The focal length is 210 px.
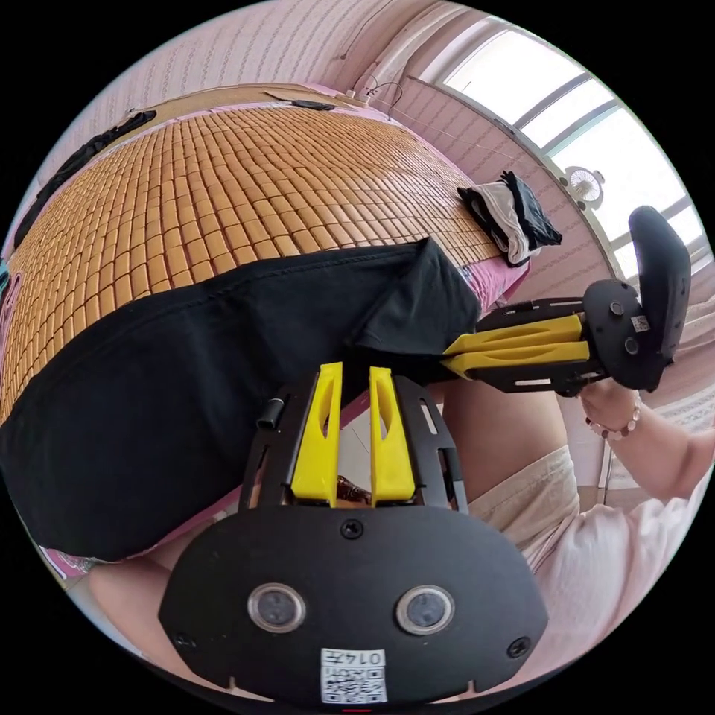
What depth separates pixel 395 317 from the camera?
0.755 feet

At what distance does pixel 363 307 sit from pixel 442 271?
15.0 centimetres

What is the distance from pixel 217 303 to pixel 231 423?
0.11m

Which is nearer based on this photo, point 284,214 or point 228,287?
point 228,287

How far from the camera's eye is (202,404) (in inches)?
5.60

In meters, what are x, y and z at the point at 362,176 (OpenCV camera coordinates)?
(0.006, -0.388, 0.327)

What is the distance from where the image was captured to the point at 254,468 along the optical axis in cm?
6.5

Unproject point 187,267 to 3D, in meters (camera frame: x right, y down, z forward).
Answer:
(-0.192, -0.109, 0.172)

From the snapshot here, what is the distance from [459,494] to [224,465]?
171 millimetres

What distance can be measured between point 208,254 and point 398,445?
270 millimetres

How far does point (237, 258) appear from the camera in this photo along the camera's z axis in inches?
7.72

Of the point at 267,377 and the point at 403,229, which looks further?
the point at 403,229

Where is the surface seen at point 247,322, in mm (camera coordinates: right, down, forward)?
(-103, -39, 174)

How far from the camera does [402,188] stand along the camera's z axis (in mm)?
369

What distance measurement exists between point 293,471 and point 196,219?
1.057 feet

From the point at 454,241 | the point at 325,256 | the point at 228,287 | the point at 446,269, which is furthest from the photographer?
the point at 454,241

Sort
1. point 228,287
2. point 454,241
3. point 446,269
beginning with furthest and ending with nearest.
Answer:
point 454,241 → point 446,269 → point 228,287

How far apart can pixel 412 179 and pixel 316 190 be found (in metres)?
0.33

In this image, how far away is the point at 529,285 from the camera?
1148 mm

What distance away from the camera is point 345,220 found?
10.57 inches

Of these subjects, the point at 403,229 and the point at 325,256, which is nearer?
the point at 325,256

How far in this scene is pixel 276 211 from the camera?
230 mm

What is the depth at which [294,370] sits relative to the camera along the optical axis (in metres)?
0.18
